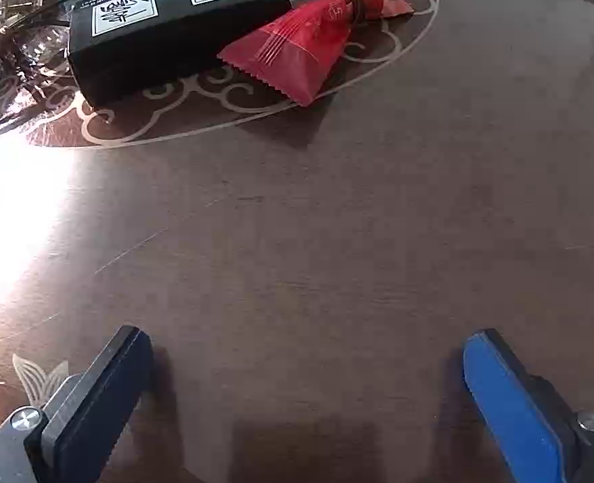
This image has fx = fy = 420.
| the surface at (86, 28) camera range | 6.0 inches |
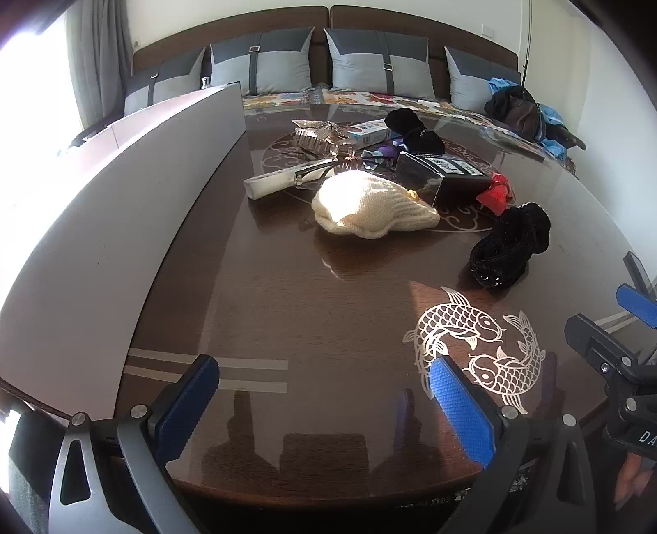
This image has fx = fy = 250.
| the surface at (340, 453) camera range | 4.2 inches |
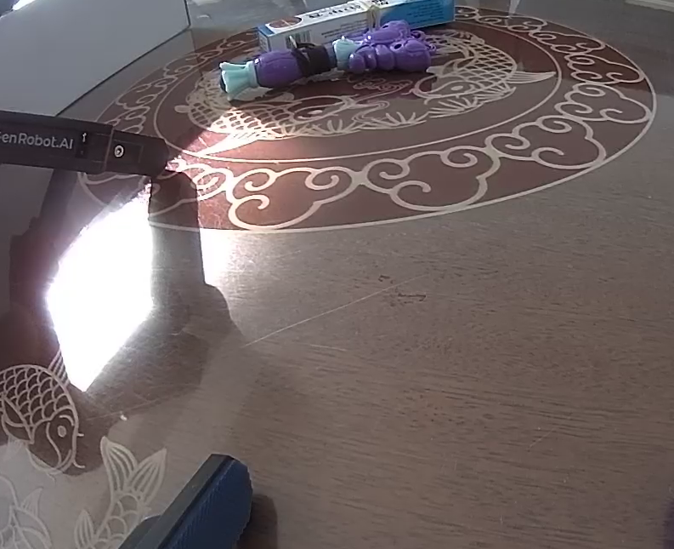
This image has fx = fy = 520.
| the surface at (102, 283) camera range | 7.6 inches |
